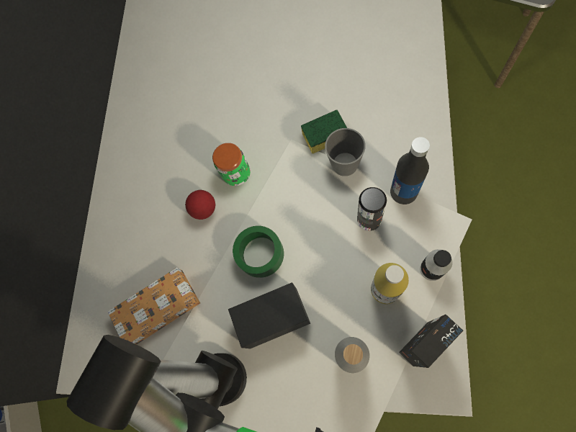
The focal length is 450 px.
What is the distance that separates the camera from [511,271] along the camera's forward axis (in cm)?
164.7

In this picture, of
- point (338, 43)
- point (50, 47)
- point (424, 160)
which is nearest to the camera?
point (424, 160)

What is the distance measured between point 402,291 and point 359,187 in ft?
0.951

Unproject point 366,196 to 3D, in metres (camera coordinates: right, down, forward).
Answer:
(0.150, -0.037, 0.869)

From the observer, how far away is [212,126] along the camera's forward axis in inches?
43.69

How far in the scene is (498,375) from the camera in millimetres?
1549

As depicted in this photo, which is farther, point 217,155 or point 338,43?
point 338,43

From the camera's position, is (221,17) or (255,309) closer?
(255,309)

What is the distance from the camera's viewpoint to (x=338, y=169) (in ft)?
3.235

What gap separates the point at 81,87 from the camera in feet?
3.449

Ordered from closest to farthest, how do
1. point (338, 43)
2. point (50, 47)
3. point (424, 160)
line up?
point (424, 160) < point (50, 47) < point (338, 43)

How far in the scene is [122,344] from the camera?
550mm

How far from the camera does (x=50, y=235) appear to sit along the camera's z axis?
0.939m

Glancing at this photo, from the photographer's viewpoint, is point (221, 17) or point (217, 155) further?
point (221, 17)

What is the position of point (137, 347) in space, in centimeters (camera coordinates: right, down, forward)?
(-19.2, 16.7, 57.6)

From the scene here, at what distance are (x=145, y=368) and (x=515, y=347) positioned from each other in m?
1.440

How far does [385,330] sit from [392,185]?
301mm

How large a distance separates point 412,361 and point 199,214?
526 mm

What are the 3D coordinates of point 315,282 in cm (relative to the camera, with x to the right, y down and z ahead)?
(5.8, 14.2, 96.5)

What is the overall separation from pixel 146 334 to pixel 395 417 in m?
0.997

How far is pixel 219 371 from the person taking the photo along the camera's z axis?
80.1 cm

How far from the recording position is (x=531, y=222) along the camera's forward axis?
1691 mm

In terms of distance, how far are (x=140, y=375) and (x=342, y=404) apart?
0.492 metres
